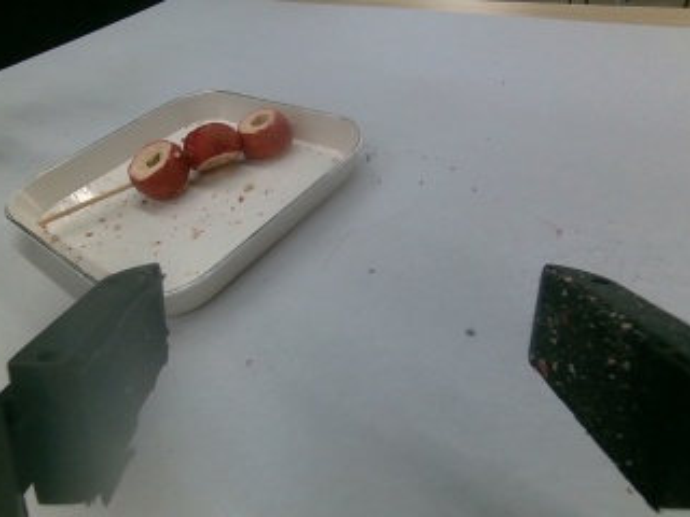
<question>Let's figure out how wide the fruit at (266, 132) is. Tell me briefly.</question>
<answer>Around 1.1 in across.</answer>
